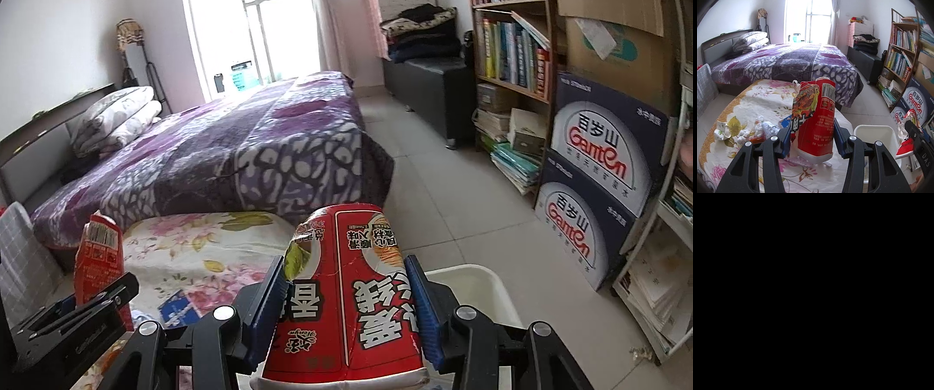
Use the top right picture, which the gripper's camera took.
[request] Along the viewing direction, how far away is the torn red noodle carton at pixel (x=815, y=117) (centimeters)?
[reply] 8.4 centimeters.
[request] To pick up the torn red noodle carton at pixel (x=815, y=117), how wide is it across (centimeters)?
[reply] 4.5 centimeters.
